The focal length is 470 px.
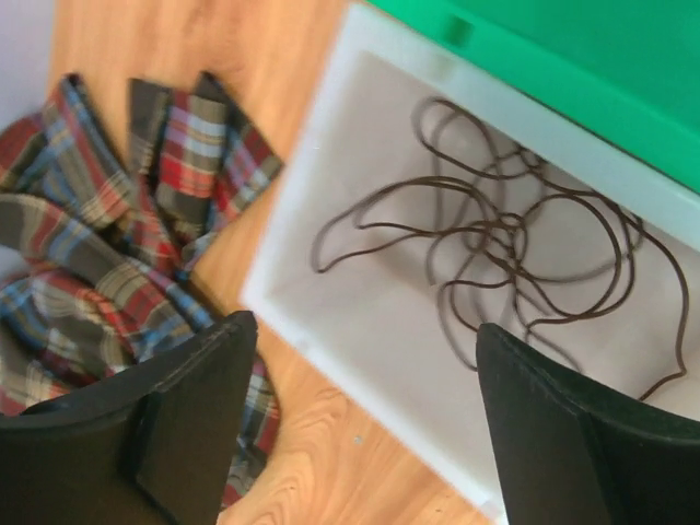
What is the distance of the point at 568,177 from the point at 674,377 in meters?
0.090

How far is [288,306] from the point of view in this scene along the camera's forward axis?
191mm

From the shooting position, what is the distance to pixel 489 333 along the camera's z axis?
13.2 cm

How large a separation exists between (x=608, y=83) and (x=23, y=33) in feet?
1.262

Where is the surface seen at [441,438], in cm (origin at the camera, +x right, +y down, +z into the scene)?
(3.3, 6.3, 16.6)

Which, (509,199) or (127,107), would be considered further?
(127,107)

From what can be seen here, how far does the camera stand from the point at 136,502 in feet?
0.251

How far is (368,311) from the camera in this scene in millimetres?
208

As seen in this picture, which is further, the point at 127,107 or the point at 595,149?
the point at 127,107

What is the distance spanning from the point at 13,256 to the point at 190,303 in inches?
9.83

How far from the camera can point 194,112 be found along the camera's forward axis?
0.882ft

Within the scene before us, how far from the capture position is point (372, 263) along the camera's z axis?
0.768ft

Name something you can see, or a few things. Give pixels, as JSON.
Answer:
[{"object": "thin black cable", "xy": [508, 235]}]

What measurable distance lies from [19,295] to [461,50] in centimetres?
41.3

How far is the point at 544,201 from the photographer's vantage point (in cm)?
18.7

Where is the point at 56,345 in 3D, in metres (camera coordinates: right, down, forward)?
(-0.229, 0.065, 0.374)

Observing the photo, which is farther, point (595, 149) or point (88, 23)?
point (88, 23)

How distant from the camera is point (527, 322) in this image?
20.8 centimetres
